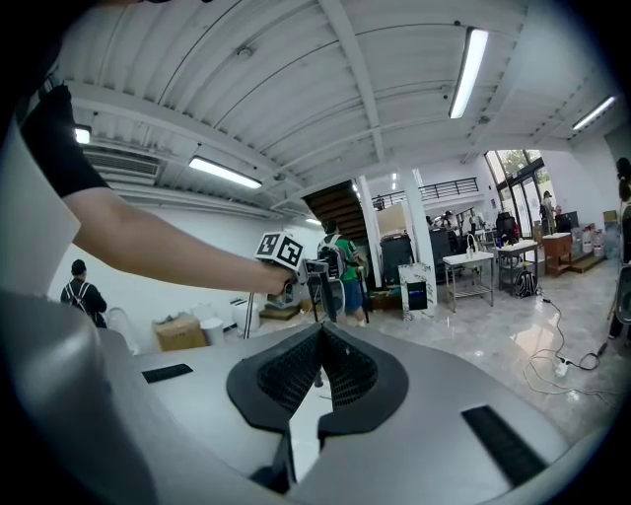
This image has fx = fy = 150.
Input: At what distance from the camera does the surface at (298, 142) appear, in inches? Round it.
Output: 76in
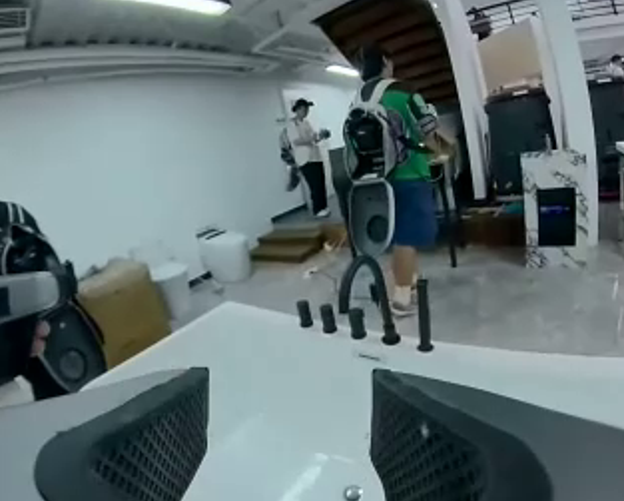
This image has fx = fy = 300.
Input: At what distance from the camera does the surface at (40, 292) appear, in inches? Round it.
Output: 6in
